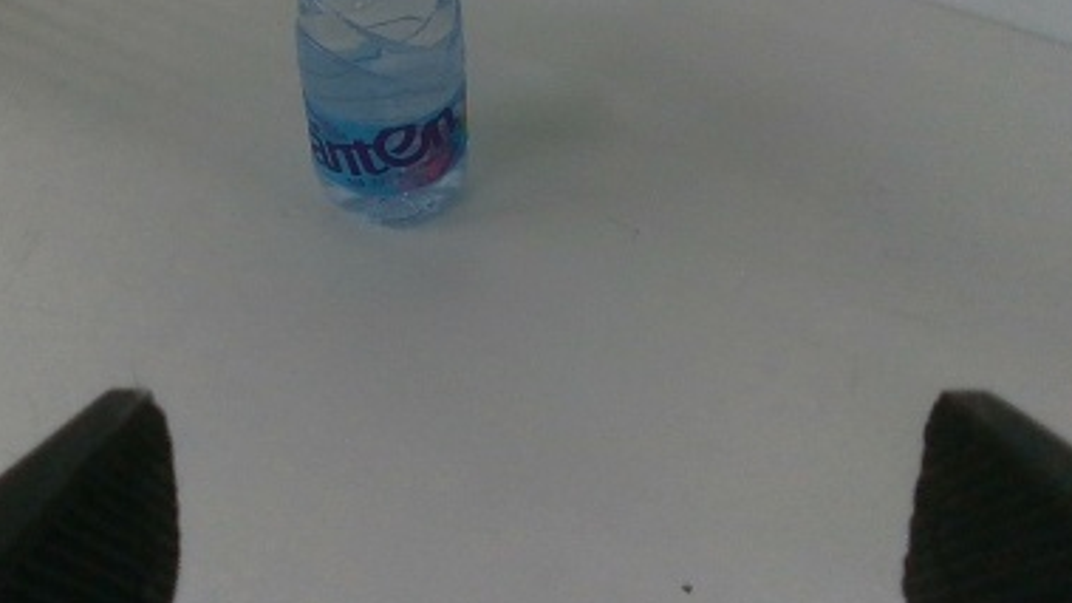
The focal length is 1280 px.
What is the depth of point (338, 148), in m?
0.49
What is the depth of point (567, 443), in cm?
45.4
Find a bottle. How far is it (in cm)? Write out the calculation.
Location: (383, 77)
Endpoints: (299, 25), (460, 16)
Size in pixels = sqrt((460 - 299)^2 + (25 - 16)^2) = 161 px
True size: about 5.9 cm
Distance = focal length * true size / size in pixels = 1280 * 5.9 / 161 = 46.9 cm
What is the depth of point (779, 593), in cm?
40.7
